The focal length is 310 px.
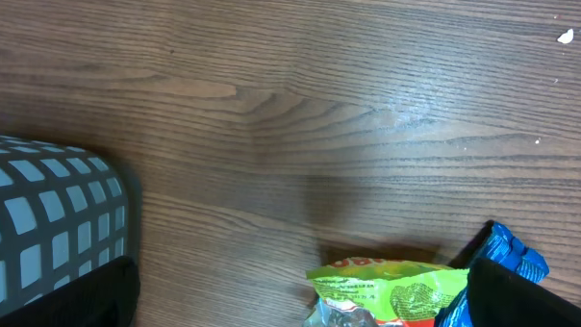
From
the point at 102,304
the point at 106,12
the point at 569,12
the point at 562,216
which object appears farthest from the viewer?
the point at 106,12

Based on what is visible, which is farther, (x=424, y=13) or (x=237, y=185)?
(x=237, y=185)

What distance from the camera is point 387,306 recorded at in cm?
26.3

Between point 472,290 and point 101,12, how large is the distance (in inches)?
15.06

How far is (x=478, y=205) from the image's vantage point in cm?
28.5

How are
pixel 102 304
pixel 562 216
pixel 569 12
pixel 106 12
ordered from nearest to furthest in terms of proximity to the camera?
pixel 102 304 → pixel 569 12 → pixel 562 216 → pixel 106 12

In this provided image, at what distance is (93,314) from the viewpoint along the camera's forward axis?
77 millimetres

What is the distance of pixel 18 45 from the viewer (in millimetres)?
335

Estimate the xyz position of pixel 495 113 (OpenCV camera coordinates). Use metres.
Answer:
(0.183, -0.044, 0.272)

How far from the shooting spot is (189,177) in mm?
326

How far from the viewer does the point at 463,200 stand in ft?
0.94

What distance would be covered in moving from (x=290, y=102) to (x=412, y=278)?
187 millimetres

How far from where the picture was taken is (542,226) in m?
0.28

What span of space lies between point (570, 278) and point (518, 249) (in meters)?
0.07

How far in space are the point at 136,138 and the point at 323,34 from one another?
0.711ft

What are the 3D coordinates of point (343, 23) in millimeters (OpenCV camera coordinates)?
(49, -127, 282)

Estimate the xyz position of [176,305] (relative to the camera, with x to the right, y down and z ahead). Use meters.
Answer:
(-0.127, 0.159, 0.350)

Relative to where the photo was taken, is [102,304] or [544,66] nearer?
[102,304]

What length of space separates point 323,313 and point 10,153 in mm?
287

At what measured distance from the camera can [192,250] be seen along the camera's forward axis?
337 millimetres

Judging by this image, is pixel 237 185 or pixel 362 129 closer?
pixel 362 129

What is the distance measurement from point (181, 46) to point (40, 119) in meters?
0.18

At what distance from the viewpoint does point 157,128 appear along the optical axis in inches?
12.75
